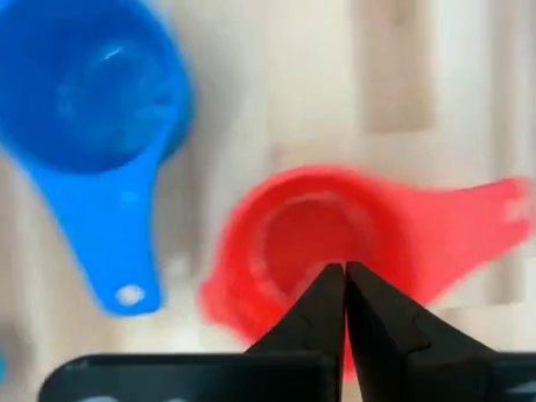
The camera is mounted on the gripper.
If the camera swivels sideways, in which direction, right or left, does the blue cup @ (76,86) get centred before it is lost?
left
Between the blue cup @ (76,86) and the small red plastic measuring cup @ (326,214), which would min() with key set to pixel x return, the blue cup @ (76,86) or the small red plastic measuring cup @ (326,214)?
the blue cup
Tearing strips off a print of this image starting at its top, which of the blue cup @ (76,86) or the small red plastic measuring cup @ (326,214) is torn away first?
the blue cup
